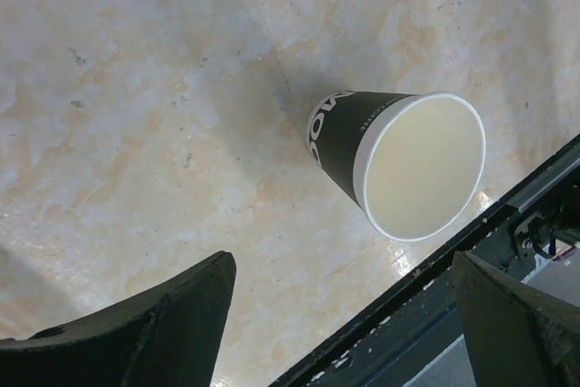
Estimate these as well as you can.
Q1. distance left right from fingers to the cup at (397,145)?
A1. Right 2.9 centimeters

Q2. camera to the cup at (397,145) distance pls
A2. 20.0 centimeters

